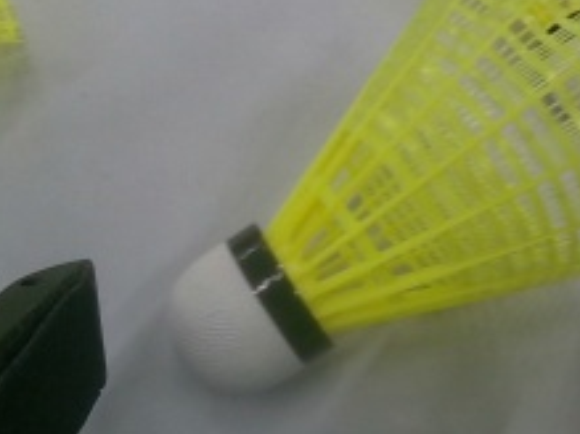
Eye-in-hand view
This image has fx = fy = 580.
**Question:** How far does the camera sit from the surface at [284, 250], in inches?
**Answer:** 3.7 in.

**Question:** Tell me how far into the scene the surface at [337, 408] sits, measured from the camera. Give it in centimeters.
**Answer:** 11.0 cm.

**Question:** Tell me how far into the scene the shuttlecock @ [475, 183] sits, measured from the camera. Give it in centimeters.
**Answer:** 8.7 cm.

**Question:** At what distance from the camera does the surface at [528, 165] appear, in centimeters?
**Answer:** 8.5 cm.

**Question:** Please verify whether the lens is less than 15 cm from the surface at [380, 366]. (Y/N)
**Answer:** Y.

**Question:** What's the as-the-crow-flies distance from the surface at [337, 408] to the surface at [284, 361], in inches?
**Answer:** 0.9 in.

